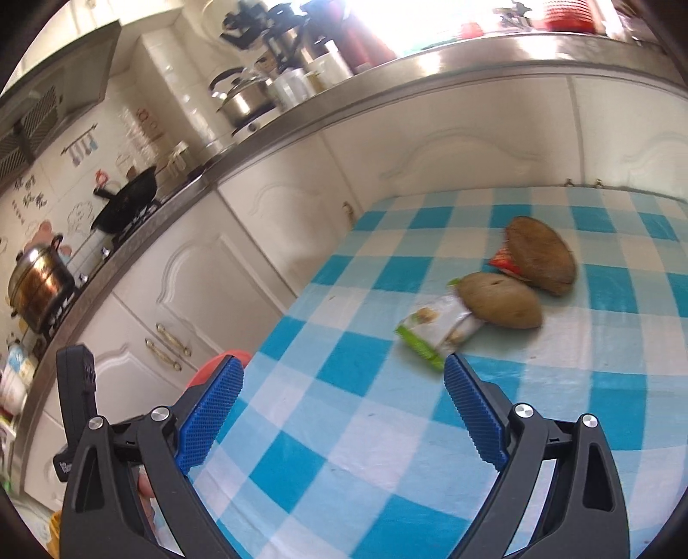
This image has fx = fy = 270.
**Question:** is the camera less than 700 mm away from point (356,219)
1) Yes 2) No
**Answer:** 1

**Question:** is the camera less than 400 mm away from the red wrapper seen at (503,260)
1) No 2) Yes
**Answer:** 2

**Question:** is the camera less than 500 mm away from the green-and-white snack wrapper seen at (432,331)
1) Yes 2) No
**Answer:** 1

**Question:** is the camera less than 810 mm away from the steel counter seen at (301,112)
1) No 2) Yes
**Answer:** 2

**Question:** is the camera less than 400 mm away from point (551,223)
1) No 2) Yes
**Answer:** 2

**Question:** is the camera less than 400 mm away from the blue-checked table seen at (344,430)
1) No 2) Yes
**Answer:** 2

